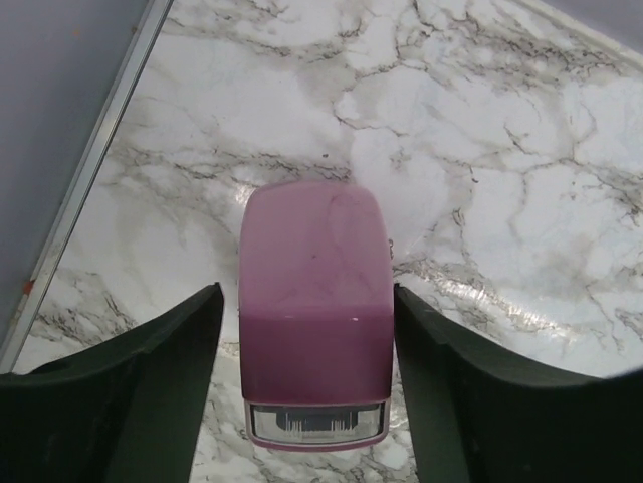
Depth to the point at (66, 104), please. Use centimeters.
26.3 centimeters or so.
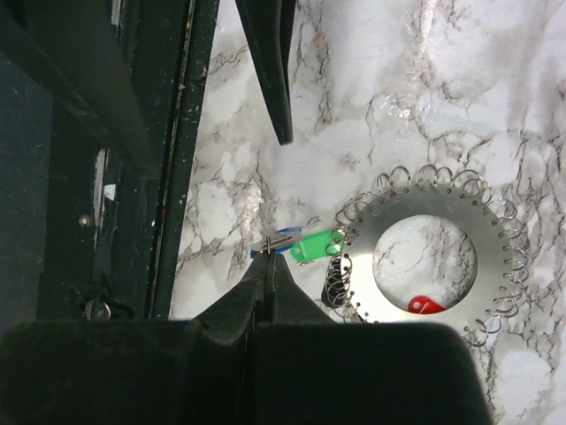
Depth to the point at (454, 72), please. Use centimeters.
27.4 centimeters or so.
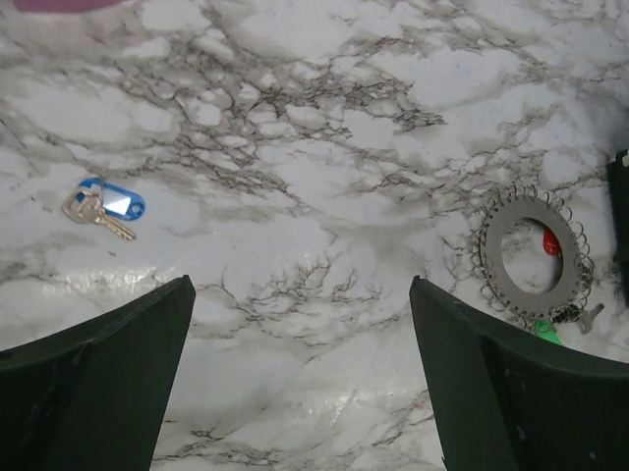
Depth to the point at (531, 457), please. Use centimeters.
7.0 centimeters or so.
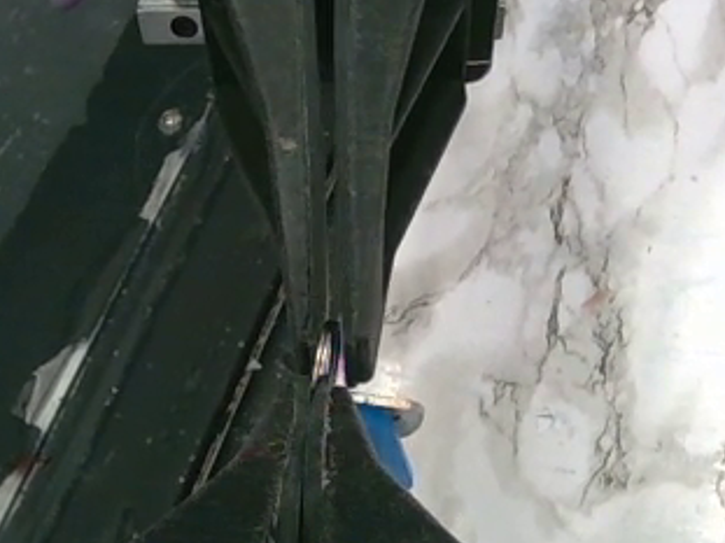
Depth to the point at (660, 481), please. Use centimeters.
30.6 centimeters or so.
